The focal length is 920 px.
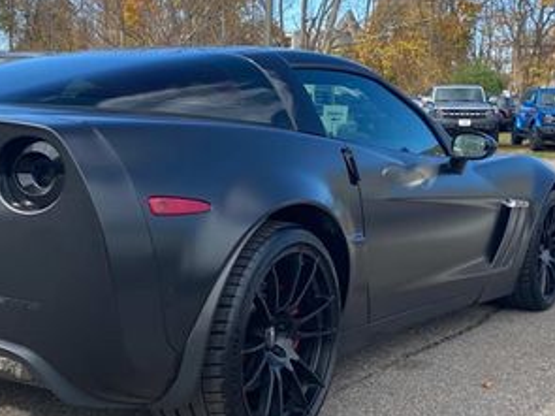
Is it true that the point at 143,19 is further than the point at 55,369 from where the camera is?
Yes

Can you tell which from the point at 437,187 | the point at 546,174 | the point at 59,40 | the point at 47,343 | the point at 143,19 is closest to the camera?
the point at 47,343

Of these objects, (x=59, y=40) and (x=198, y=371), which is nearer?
(x=198, y=371)

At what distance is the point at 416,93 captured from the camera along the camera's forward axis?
4220 centimetres

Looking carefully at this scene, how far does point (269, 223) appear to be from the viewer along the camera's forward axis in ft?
9.75

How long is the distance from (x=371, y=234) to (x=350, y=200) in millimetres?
196

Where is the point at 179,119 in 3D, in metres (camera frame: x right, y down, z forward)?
(-0.32, -0.29, 2.93)

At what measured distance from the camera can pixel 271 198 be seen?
2937 mm

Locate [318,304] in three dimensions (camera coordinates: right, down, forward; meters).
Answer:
(0.14, 0.33, 3.23)

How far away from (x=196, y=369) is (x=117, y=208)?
0.56 metres

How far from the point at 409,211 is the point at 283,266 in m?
1.02

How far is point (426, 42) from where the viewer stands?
118 ft

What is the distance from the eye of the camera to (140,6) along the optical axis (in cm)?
2363

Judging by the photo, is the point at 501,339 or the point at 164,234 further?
the point at 501,339

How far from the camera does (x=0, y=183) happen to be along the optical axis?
249cm

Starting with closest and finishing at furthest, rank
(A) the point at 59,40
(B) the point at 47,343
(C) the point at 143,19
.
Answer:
(B) the point at 47,343 < (C) the point at 143,19 < (A) the point at 59,40

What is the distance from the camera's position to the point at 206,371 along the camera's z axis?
8.96 feet

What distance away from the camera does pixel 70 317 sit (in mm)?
2470

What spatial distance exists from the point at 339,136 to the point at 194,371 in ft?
4.35

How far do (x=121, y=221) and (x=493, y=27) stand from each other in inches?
2037

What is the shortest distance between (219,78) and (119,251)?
1089 millimetres

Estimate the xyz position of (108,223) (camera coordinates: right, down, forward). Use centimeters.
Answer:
(-46, 4, 244)

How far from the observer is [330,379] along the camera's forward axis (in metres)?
3.29
